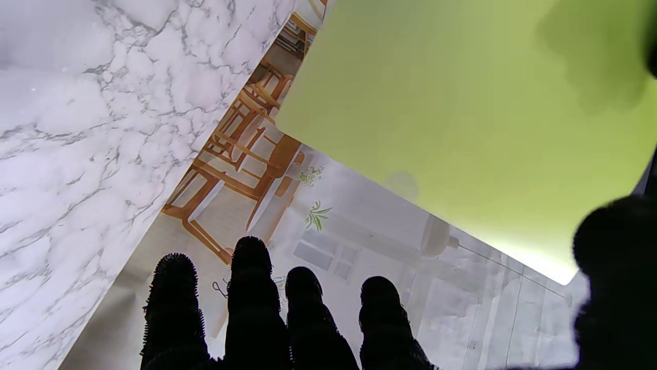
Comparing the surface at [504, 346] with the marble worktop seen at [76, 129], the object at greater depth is the surface at [504, 346].
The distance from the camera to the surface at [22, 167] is 189 mm.
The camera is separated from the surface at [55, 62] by 173 mm.
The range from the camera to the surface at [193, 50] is 305 mm.
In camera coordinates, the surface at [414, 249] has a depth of 711 mm.
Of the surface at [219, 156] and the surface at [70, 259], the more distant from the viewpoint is the surface at [219, 156].
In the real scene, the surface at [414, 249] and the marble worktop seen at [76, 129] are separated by 683 mm, point to point.
